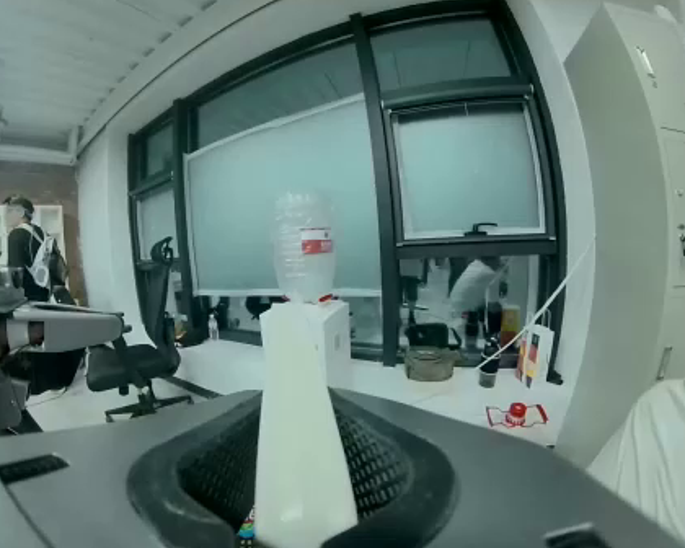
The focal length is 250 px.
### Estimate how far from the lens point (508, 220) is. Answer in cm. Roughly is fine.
Roughly 123 cm from the viewpoint.

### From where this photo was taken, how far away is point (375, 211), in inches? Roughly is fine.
The depth is 56 in.

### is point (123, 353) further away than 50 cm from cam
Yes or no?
yes

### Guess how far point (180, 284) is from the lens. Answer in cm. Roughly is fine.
204 cm or so.

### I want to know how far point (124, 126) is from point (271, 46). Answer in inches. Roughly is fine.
I'd say 76 in.

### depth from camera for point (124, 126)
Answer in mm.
Depth: 1786 mm.

